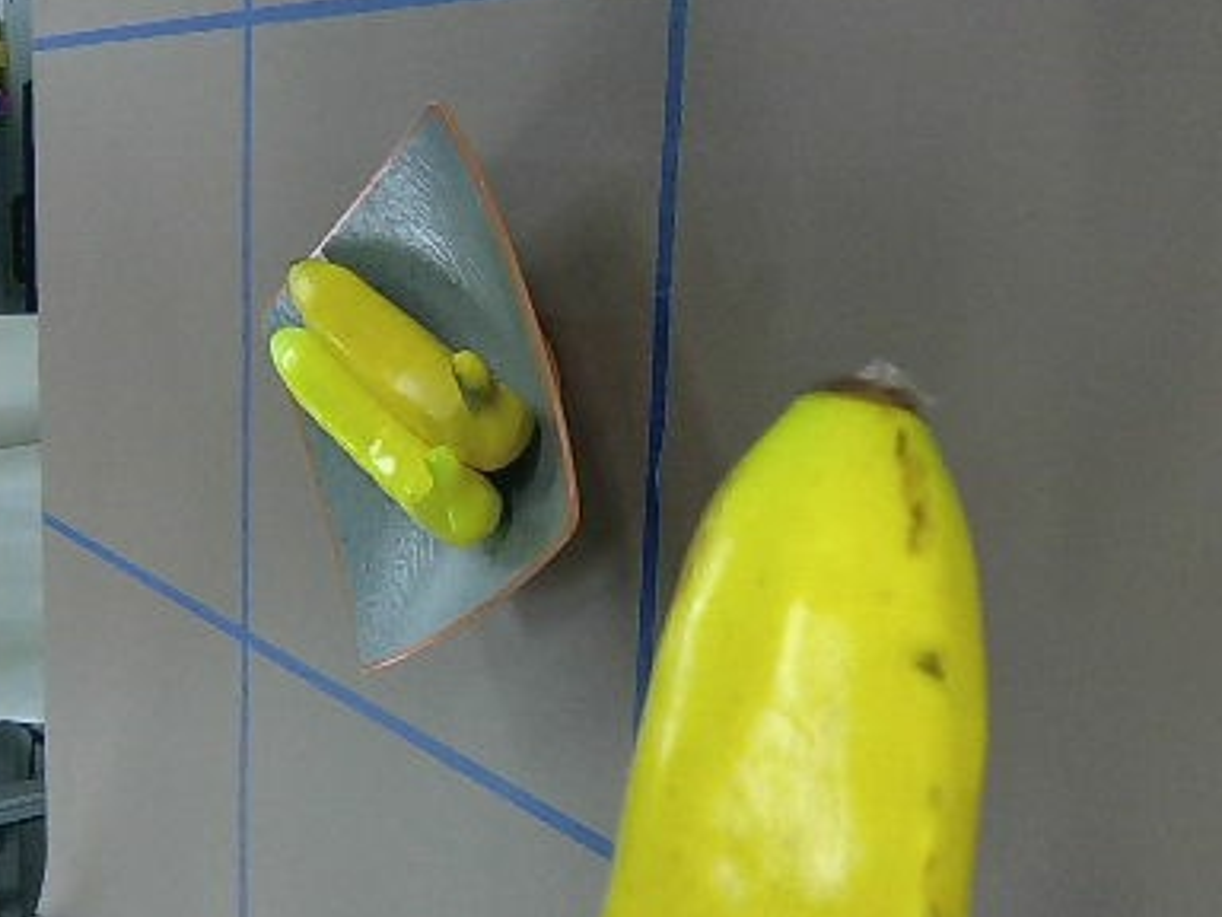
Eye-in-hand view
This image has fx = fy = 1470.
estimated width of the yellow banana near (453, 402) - 3.7 cm
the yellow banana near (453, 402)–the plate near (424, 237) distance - 9.8 cm
